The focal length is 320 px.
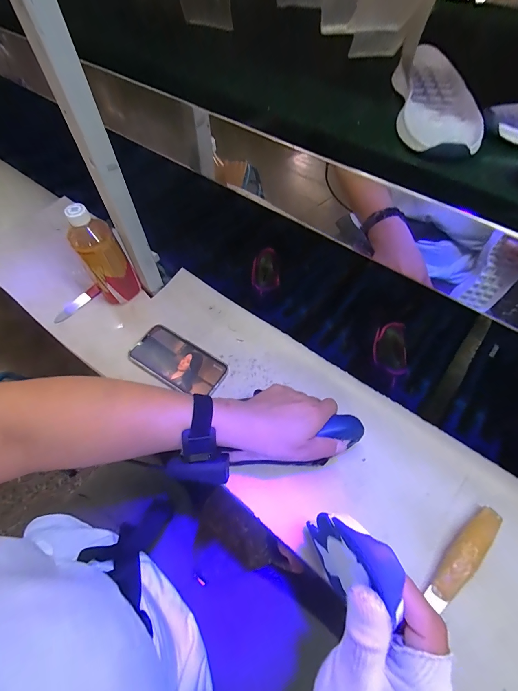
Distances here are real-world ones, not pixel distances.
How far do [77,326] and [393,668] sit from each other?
2.029ft

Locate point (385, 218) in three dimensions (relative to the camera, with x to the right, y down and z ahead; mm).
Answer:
(208, -208, 519)

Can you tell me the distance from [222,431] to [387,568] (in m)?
0.193

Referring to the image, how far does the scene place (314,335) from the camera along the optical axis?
634 millimetres

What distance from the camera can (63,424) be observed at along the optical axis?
305mm

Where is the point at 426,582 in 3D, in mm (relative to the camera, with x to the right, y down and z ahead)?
(199, 281, 374)

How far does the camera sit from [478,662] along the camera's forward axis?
0.354m

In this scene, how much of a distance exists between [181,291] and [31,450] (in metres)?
0.377

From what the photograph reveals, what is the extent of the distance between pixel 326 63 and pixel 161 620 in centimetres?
82.5

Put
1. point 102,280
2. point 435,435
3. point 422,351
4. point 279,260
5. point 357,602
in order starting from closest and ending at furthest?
1. point 357,602
2. point 435,435
3. point 102,280
4. point 422,351
5. point 279,260

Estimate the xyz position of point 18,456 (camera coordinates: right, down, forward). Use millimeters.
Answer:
(-222, 102, 291)

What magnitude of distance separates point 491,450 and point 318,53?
2.233 feet

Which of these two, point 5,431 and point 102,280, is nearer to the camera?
point 5,431

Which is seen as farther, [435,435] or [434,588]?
[435,435]

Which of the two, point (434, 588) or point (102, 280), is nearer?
point (434, 588)

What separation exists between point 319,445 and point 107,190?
451mm

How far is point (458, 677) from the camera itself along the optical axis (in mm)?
350

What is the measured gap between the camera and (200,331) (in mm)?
580

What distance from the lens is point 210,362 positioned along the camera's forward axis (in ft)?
1.732

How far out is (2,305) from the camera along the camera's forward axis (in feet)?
5.222

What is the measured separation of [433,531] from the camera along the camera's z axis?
40.7 cm

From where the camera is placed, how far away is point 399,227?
51.6cm

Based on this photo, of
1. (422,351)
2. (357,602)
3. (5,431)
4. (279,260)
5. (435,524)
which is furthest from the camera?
(279,260)
